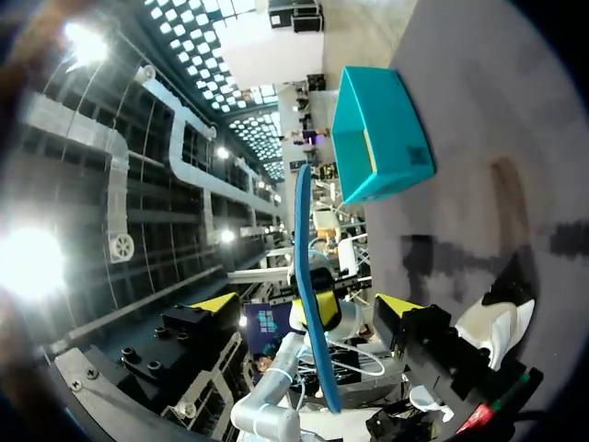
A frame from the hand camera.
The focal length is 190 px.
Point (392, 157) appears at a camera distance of 0.33 m.
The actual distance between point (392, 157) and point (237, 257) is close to 7.49 m.
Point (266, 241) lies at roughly 7.50 m from the camera.
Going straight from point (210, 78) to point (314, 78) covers 3.33 m.
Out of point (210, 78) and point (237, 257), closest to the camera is point (210, 78).
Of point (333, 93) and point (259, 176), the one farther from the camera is point (259, 176).
